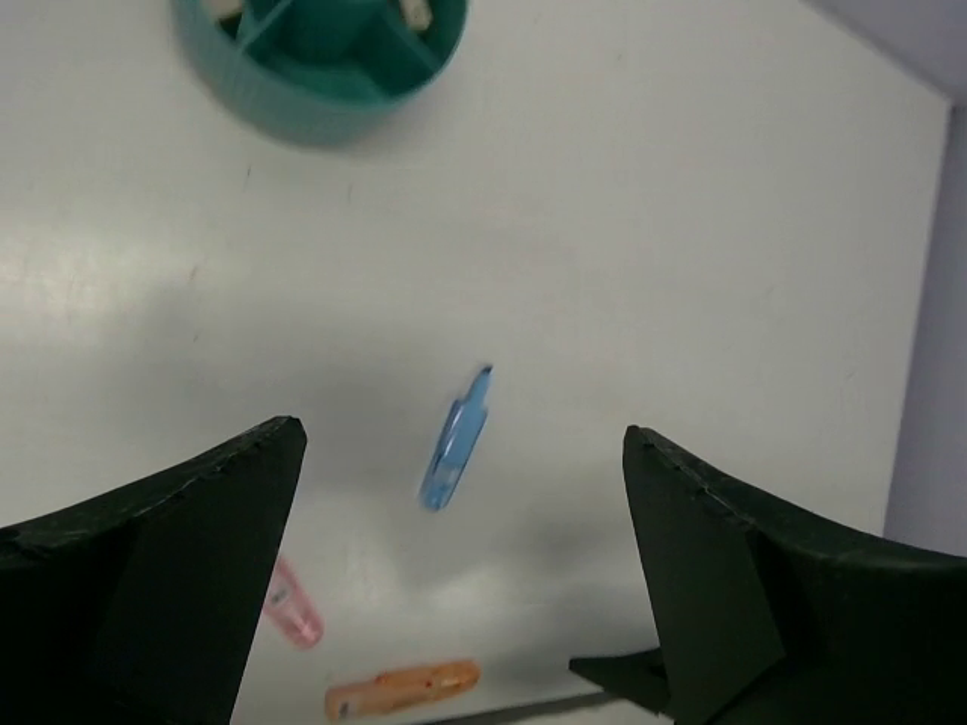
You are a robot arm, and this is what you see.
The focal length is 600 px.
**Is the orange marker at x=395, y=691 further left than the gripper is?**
yes

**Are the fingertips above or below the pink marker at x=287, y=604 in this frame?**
above

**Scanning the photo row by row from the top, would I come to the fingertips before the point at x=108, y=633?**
yes

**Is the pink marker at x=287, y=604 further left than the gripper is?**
yes

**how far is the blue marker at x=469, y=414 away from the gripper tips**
0.292 meters

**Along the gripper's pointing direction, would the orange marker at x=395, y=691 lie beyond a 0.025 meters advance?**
no

